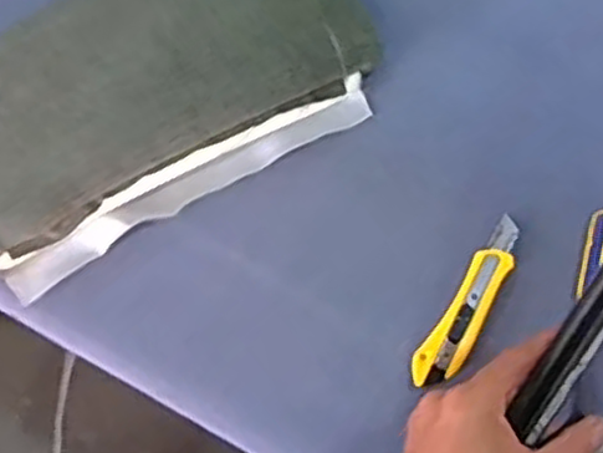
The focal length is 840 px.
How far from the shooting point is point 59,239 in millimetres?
793

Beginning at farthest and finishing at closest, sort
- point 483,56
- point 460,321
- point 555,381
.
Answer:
point 483,56, point 460,321, point 555,381

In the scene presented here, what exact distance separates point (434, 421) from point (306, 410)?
319 millimetres

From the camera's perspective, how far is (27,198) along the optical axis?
780 millimetres

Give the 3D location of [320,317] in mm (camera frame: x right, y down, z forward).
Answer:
(18, 82, 769)

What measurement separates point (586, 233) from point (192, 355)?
14.61 inches

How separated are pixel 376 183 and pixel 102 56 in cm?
28.2

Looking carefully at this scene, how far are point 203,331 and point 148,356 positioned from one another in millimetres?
53

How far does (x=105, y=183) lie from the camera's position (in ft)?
2.572

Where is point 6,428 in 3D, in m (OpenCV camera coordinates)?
(-0.513, 0.352, 1.576)

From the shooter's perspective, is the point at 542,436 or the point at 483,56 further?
the point at 483,56

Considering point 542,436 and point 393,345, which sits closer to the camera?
point 542,436

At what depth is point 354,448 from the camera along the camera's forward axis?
73.5 centimetres

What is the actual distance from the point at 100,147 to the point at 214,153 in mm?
102

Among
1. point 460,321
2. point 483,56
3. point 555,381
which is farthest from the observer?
point 483,56

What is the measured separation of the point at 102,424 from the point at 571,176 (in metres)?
1.023

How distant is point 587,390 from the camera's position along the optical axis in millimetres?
474

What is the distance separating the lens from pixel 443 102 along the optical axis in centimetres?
81.4

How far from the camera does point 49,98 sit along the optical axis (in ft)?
2.614

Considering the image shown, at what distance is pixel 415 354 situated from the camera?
0.737 meters

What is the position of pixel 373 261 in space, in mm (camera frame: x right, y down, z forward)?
(67, 32, 776)

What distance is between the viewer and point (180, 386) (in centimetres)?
77.6
